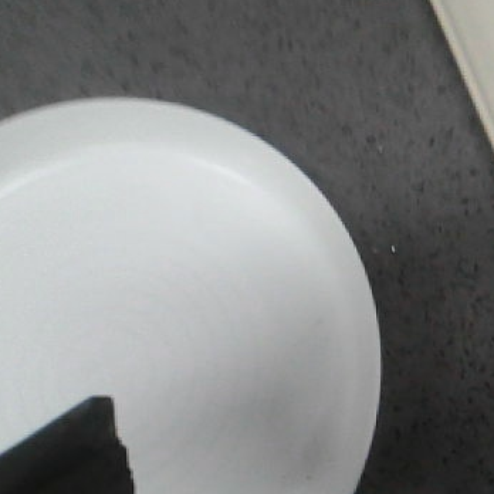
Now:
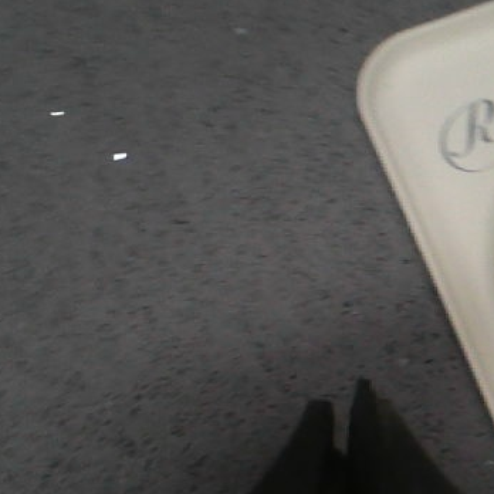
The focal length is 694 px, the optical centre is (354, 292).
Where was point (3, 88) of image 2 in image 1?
out of view
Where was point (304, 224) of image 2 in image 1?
[322, 50]
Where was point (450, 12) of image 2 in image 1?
out of view
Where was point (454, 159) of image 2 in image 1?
out of view
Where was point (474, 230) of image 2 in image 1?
out of view
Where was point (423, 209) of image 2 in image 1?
[460, 28]
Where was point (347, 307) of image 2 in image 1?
[371, 142]
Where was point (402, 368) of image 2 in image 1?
[434, 209]
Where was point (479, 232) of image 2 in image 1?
out of view
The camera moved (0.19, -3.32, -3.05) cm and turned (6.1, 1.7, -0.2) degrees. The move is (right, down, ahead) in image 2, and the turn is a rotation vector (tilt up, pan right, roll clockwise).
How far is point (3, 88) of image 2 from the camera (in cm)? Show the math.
In image 1: out of view, so can't triangulate
Depth ≈ 32.8 cm
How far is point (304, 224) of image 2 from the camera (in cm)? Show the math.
In image 1: (322, 50)
Lens distortion: small
With the camera's turn undone = (322, 50) rotated by (-6.1, -1.7, 0.2) degrees = (303, 130)
Disparity in y = 130 - 224 = -94 px
Pixels from centre = 130 - 292 = -162 px
Depth = (focal length × move down - pixels from centre × move ahead) / disparity = (694 × (-3.32) - (-162) × (-3.05)) / (-94) = (-2304.08 - 494.1) / (-94) = -2798.18 / (-94) = 29.8 cm
